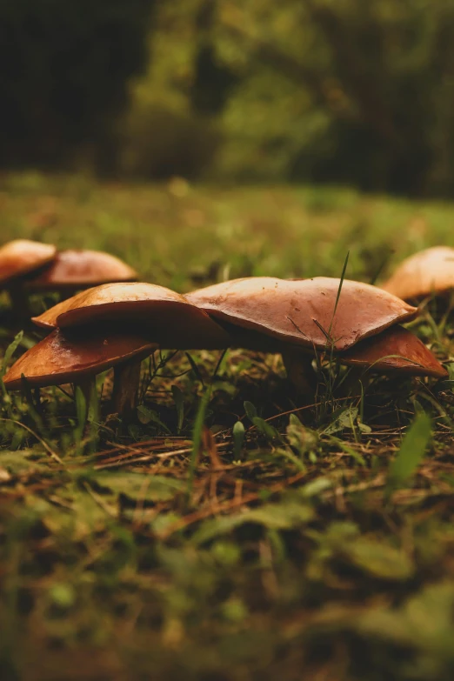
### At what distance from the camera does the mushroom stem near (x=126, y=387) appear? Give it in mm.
381 millimetres

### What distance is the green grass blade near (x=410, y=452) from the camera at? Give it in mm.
302 millimetres

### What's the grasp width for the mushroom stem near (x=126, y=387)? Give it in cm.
1.1 centimetres

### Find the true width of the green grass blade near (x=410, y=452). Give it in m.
0.008 metres

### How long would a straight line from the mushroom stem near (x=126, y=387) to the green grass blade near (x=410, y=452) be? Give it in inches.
5.2 inches

